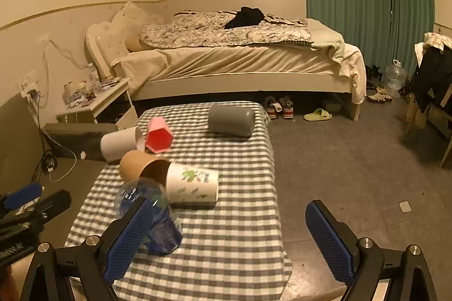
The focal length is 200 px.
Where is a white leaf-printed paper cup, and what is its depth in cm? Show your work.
Position in the image: (188, 184)
Edges: (166, 183), (218, 185)
Apparent size = √((218 - 166)² + (185 - 183)²) = 52 px
Real size ≈ 8.1 cm
Distance = focal length · real size / apparent size = 200 · 8.1 / 52 = 31.2 cm
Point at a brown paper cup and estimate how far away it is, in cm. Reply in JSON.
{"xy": [136, 164], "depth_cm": 30.9}
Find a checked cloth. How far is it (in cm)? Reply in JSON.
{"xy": [229, 270], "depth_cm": 23.4}
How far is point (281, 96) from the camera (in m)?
1.55
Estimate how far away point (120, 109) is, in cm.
132.2
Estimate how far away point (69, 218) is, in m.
0.51
